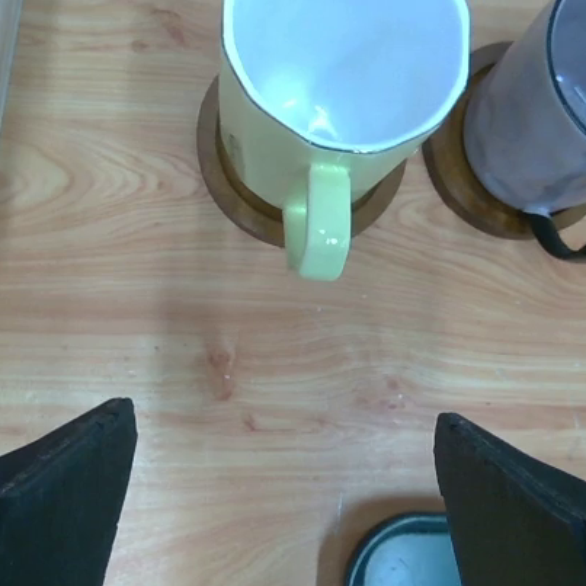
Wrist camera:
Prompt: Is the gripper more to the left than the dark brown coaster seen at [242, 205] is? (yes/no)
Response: no

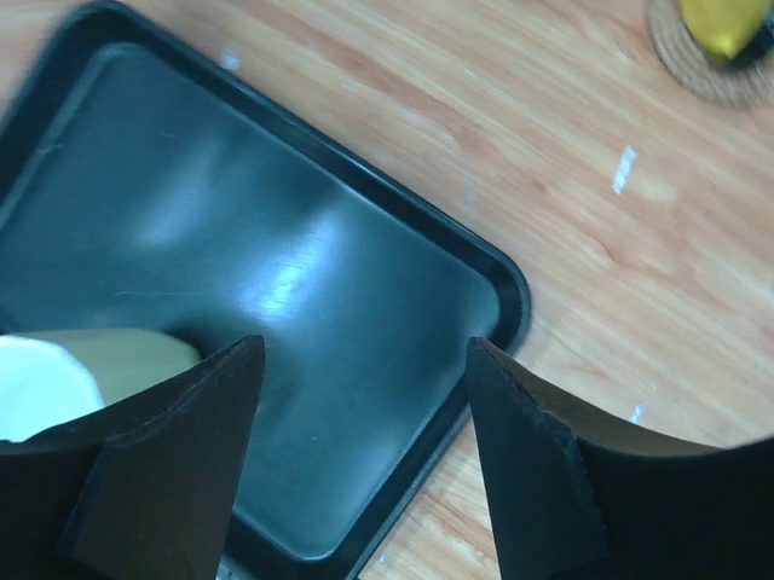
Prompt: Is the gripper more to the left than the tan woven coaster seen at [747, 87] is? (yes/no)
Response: yes

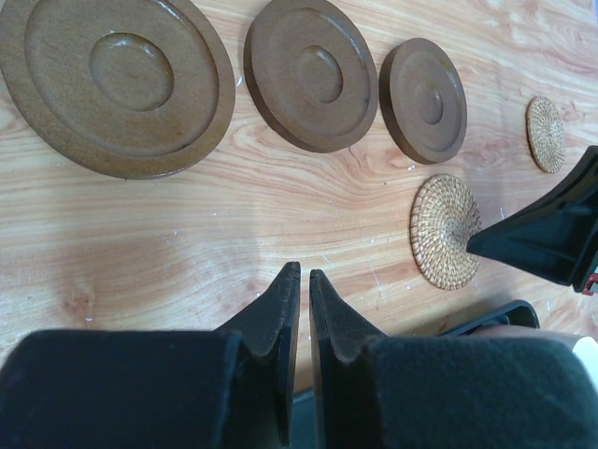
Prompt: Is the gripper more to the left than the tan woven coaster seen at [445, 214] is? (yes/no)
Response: yes

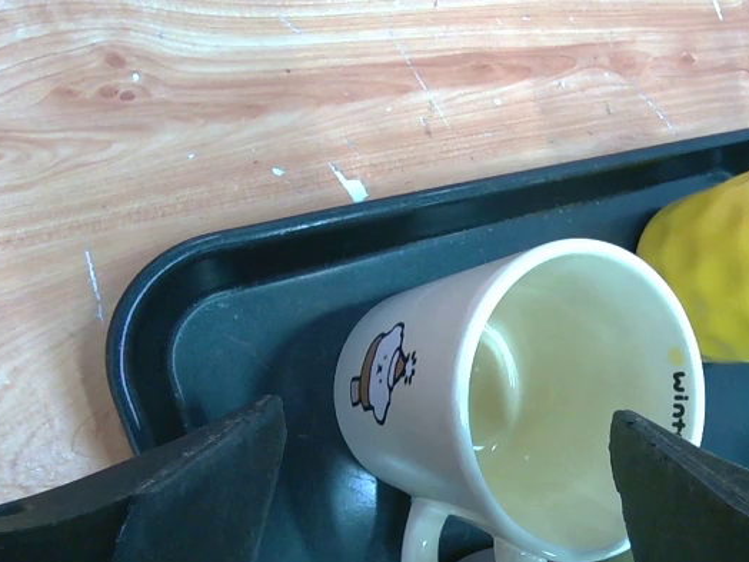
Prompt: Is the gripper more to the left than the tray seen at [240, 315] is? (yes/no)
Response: no

